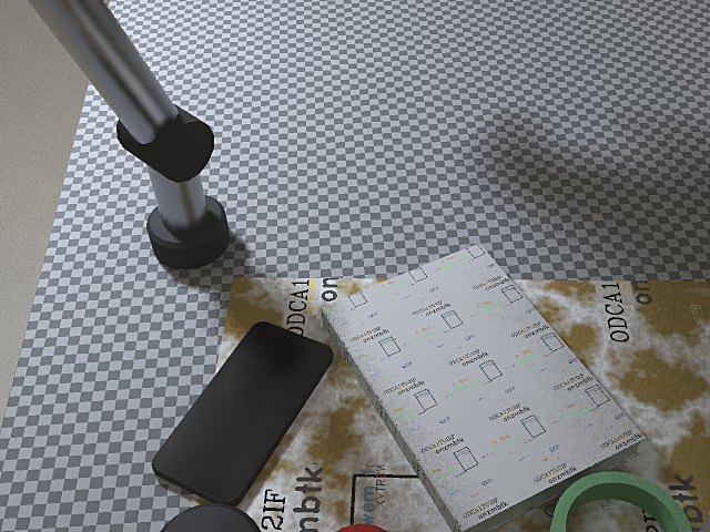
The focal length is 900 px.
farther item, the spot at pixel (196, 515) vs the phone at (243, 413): The phone at (243, 413)
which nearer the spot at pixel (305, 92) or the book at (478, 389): The book at (478, 389)
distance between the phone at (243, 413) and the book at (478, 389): 7.2 in
